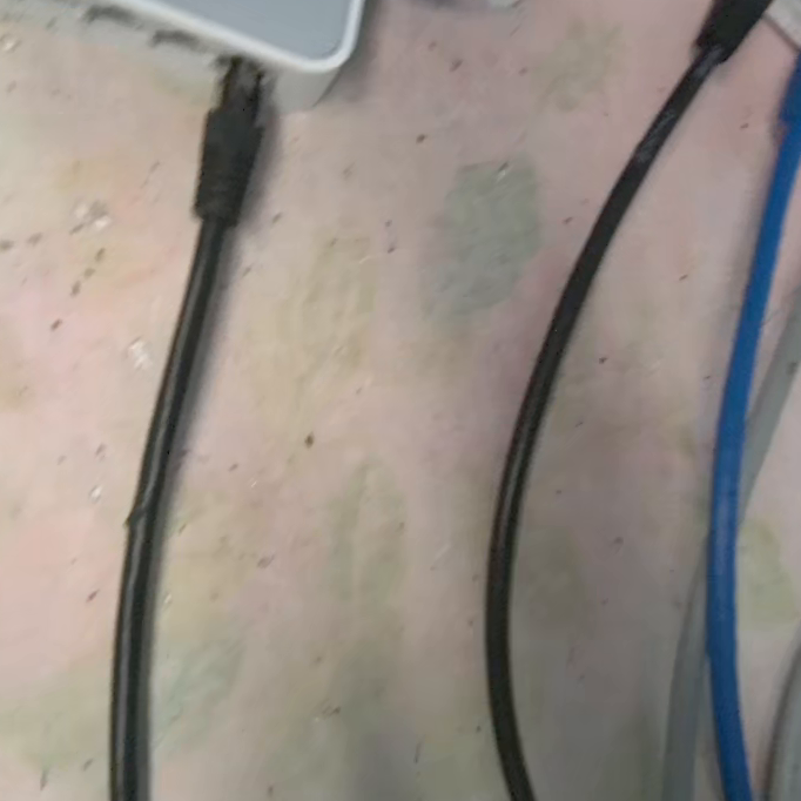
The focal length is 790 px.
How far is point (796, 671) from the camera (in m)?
0.229
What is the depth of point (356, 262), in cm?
20.4
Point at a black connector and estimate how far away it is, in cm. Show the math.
Position in the image: (236, 120)
Opposite edges: (210, 224), (250, 65)
Span in the image = √((250 − 210)² + (224 − 65)²) = 164 px
True span ≈ 3.5 cm
Depth = focal length × true span ÷ span in the image = 790 × 3.5 ÷ 164 = 16.9 cm
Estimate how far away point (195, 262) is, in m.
0.181
